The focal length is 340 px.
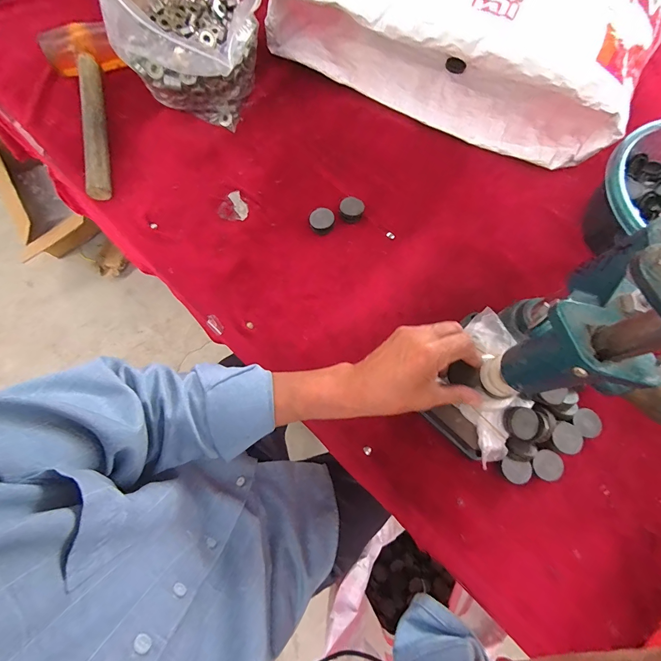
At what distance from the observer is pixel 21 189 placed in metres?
1.174

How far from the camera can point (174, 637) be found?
23.5cm

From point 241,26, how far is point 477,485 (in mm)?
633

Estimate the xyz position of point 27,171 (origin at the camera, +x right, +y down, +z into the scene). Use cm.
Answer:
(-104.3, -54.7, 115.9)

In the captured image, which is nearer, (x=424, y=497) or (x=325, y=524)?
(x=424, y=497)

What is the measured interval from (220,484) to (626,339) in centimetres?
42.5

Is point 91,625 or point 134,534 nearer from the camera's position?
point 91,625

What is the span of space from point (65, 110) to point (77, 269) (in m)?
0.833

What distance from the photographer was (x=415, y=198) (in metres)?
0.476

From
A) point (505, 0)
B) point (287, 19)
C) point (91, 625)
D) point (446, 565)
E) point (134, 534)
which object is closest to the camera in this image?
point (91, 625)

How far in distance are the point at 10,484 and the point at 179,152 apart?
0.457 m

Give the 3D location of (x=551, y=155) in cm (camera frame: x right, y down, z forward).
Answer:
(31.4, -24.8, 47.5)

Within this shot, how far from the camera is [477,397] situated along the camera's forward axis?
333 millimetres

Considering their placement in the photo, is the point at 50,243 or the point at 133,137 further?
the point at 50,243

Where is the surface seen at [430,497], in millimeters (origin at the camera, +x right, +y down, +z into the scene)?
(112, 185, 372)

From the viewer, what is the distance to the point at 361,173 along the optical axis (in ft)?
1.609

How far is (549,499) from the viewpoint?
0.367 metres

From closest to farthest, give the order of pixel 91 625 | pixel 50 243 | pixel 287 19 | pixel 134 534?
1. pixel 91 625
2. pixel 134 534
3. pixel 287 19
4. pixel 50 243

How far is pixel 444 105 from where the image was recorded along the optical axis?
50.2cm

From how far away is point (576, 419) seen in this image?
38.5 centimetres

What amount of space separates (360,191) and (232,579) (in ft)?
1.615

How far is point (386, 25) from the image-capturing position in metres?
0.435

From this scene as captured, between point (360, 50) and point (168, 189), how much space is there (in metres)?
0.379
